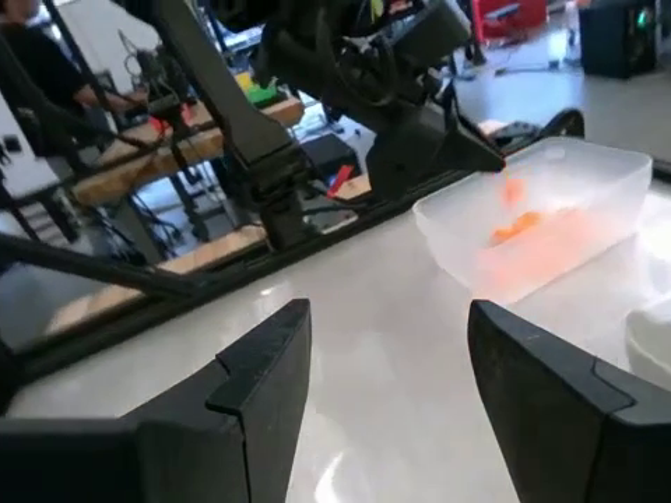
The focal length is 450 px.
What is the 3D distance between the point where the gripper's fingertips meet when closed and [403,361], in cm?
27.2

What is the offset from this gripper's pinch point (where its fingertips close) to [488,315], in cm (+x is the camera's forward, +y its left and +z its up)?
(-1.3, -1.7, 0.4)

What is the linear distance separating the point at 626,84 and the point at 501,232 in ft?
10.634

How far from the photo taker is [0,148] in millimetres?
1460

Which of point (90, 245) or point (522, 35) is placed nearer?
point (90, 245)

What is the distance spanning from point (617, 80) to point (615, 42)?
0.870 feet

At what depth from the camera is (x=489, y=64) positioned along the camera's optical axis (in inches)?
159.92

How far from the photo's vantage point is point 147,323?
0.554 meters

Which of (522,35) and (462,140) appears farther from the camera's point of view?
(522,35)

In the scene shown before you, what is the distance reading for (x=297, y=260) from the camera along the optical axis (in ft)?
1.890

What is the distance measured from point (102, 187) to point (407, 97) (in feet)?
4.595

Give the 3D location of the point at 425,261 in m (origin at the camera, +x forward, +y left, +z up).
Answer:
(0.477, -0.095, -0.011)

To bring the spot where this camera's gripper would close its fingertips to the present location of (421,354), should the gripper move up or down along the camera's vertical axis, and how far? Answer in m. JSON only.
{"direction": "down", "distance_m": 0.066}

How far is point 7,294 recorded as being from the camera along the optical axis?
515mm

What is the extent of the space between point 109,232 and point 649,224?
1586mm

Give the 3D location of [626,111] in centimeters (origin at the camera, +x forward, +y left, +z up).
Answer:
(259.3, -172.9, 83.2)

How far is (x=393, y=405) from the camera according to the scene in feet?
1.097

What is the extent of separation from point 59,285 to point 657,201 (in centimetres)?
65.4

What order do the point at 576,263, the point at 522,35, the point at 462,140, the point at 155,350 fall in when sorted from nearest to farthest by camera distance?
the point at 462,140 → the point at 576,263 → the point at 155,350 → the point at 522,35

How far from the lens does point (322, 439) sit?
33.1cm

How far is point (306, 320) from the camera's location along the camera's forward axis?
0.311 ft

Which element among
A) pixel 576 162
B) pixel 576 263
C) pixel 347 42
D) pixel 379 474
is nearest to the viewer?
pixel 379 474

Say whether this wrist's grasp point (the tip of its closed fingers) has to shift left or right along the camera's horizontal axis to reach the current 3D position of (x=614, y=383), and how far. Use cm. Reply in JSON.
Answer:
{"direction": "right", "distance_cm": 2.6}

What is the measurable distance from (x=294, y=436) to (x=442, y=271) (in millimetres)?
380

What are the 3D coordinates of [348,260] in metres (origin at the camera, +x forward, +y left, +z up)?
(0.535, -0.016, -0.011)

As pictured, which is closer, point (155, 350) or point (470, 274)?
point (470, 274)

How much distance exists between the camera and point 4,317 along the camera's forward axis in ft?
1.711
